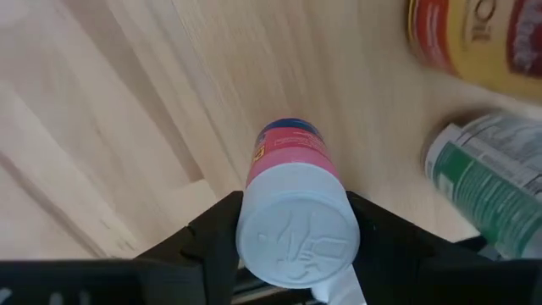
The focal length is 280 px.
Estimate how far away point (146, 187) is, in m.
0.240
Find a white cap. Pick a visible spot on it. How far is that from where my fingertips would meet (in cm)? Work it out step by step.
Where the fingertips would meet: at (296, 201), depth: about 10.9 cm
White cap: at (298, 230), depth: about 8.2 cm
Forward = object depth - fingertip depth = 8.2 - 10.9 = -2.7 cm
Right of the fingertips: about -0.2 cm
Down from the fingertips: about 0.4 cm
Straight-line distance = sqrt(forward^2 + right^2 + down^2) = sqrt((-2.7)^2 + (-0.2)^2 + 0.4^2) = 2.7 cm
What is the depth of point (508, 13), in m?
0.083
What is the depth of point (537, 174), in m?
0.117
